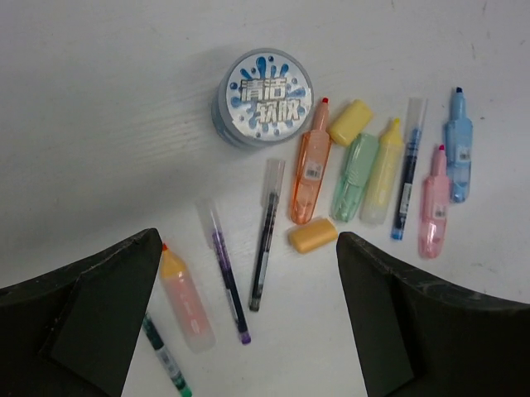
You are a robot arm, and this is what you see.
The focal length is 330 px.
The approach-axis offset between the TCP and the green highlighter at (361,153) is 14 centimetres.
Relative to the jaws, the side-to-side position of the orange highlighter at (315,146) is 6 centimetres right.
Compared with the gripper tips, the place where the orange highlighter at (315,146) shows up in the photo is higher.
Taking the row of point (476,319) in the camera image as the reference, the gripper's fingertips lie above it.
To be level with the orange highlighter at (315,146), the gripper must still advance 14 centimetres.
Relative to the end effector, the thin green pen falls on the left.
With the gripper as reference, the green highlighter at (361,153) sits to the right.
